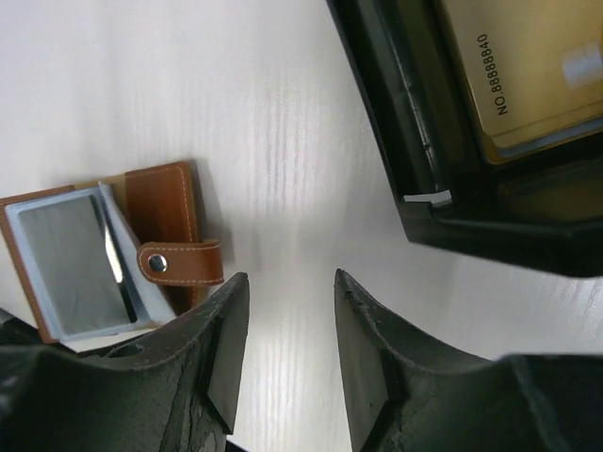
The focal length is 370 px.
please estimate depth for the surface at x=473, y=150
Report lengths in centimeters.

12.3 cm

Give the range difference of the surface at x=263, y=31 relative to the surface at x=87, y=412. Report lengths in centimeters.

11.9 cm

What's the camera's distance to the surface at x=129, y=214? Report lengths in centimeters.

22.3 cm

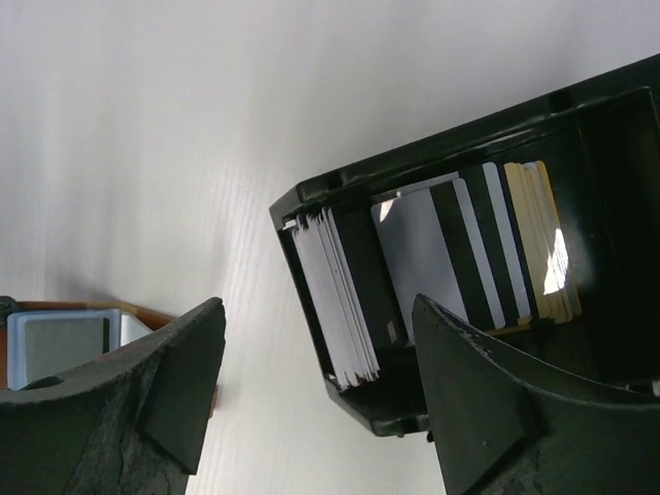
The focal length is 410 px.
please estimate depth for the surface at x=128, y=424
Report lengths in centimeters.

7.4 cm

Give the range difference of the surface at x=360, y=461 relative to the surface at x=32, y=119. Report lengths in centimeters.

-4.6 cm

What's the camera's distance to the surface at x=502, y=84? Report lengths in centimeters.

21.6 cm

